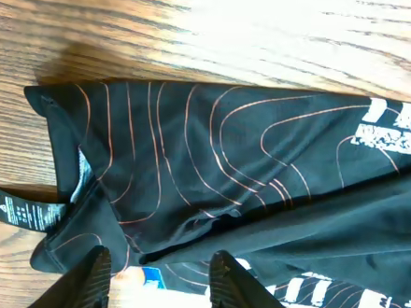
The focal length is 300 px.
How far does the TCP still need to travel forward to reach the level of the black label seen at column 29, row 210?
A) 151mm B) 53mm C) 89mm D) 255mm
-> C) 89mm
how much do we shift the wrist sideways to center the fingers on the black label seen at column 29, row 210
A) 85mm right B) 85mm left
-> B) 85mm left
